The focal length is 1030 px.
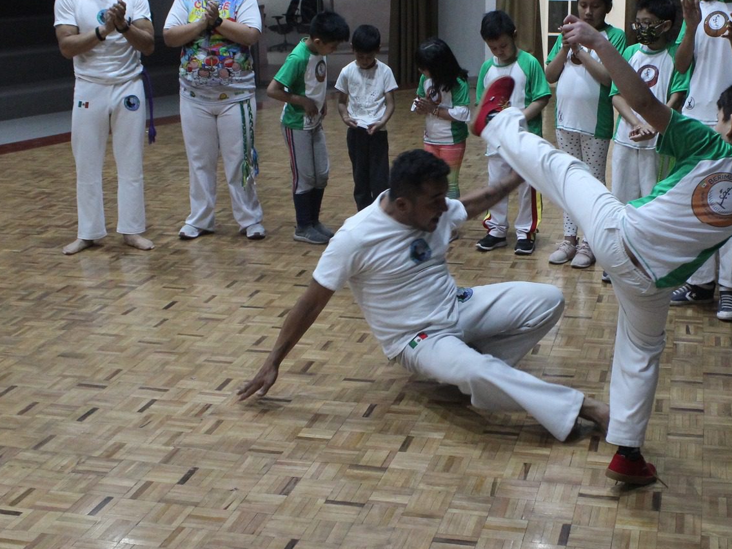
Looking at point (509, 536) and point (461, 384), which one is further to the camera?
point (461, 384)

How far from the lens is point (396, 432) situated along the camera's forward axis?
3510mm

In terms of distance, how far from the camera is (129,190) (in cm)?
569

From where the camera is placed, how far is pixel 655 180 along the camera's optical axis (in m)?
4.76

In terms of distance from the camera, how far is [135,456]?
3397mm

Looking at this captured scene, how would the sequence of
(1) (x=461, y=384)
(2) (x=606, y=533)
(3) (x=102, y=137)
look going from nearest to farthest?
1. (2) (x=606, y=533)
2. (1) (x=461, y=384)
3. (3) (x=102, y=137)

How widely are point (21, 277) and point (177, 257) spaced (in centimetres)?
76

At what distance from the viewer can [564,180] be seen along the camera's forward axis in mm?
3158

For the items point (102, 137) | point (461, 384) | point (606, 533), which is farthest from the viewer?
point (102, 137)

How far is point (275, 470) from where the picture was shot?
3.27m

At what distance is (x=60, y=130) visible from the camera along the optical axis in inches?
375

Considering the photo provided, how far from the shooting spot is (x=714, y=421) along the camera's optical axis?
3506 mm

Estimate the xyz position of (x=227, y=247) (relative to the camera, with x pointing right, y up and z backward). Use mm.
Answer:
(-751, 147, -5762)

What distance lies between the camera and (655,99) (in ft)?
9.05

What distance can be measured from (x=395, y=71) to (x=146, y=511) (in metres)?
10.1

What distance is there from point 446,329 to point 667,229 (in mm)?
1063

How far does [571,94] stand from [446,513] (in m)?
2.74

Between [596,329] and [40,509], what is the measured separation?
2400 millimetres

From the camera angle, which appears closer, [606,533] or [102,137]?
[606,533]

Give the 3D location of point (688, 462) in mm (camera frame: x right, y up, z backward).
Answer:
(1038, -608, -3222)

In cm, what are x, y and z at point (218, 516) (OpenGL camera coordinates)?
(-42, -69, -301)

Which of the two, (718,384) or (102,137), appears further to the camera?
(102,137)

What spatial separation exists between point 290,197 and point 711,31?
316cm
